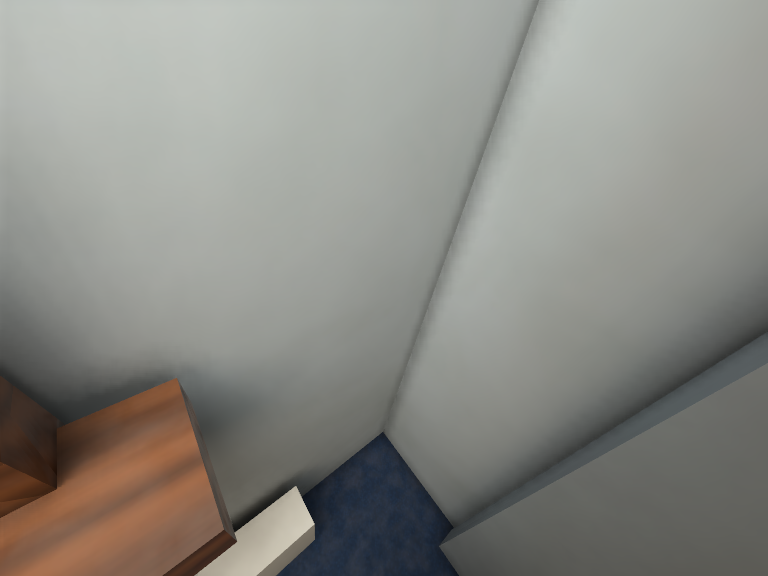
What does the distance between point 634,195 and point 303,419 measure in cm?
61.6

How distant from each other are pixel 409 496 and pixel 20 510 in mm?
950

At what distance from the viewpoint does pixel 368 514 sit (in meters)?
0.847

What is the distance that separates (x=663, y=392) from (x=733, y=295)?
0.454 ft

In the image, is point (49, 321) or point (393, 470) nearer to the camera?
point (49, 321)

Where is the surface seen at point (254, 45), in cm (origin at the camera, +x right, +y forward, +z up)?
(-8.4, 18.0, 15.8)

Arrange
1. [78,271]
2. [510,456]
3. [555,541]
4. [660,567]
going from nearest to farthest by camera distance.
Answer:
[78,271], [660,567], [555,541], [510,456]

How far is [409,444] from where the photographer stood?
0.906 meters

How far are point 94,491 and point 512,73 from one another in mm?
577

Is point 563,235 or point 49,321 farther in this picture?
point 563,235

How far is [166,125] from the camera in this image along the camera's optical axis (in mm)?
175

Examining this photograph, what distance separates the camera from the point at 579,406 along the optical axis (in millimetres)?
424

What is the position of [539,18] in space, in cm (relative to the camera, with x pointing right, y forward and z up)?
(17.7, 31.4, 30.7)

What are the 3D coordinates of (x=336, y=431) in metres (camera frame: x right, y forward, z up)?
(-0.123, 0.710, -0.370)

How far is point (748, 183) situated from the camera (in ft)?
0.794

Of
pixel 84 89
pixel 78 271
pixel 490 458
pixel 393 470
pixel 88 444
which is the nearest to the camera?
pixel 84 89

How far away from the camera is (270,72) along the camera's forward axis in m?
0.193

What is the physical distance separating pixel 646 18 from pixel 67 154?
0.469m

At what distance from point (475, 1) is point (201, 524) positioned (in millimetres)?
488

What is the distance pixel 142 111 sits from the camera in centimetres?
16.5

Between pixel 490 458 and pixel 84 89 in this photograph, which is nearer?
pixel 84 89

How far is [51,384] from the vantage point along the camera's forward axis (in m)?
0.220

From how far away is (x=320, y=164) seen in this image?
0.843ft
